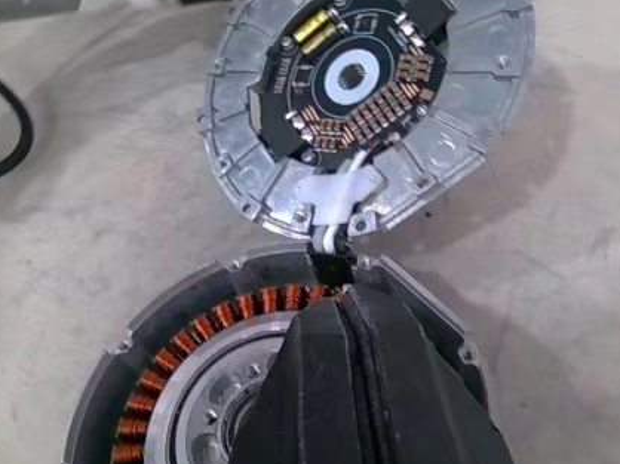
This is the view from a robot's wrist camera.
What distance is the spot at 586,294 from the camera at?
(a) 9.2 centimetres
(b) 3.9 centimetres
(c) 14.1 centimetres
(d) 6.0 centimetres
c
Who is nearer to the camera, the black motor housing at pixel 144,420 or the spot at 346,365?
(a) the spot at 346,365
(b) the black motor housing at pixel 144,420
a
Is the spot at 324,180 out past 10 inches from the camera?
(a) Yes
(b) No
b
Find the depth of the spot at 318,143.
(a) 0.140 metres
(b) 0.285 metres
a
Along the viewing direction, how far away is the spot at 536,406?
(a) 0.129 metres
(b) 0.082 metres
a
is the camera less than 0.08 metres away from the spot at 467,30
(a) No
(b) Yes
a
